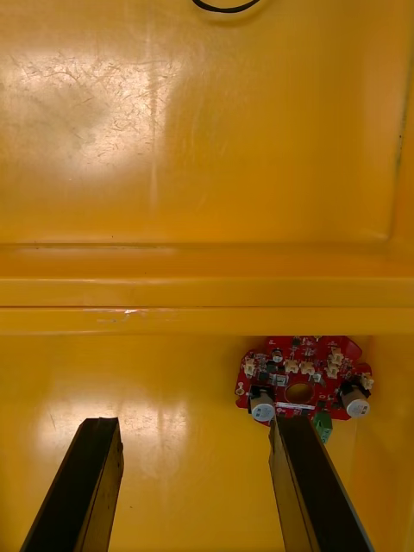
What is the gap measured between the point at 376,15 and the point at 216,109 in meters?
0.102

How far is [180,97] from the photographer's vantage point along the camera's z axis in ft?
0.660

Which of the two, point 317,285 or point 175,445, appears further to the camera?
point 175,445

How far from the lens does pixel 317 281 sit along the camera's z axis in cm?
16.2

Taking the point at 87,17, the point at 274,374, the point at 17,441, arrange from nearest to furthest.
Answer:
1. the point at 87,17
2. the point at 274,374
3. the point at 17,441

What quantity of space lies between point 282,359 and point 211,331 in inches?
3.22

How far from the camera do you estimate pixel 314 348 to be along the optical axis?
226 mm

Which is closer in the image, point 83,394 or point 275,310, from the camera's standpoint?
point 275,310

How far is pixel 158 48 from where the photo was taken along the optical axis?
19.5cm

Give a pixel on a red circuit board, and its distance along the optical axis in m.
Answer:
(302, 388), 0.241 m

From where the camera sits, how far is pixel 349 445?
0.258 meters

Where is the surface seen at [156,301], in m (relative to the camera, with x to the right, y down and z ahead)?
(-0.021, 0.017, 0.166)

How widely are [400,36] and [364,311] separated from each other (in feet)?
0.526

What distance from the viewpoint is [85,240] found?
222 mm

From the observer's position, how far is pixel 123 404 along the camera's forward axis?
251mm

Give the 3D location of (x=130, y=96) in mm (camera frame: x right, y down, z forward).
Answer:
(-41, -102, 201)

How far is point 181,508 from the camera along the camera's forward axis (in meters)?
0.276
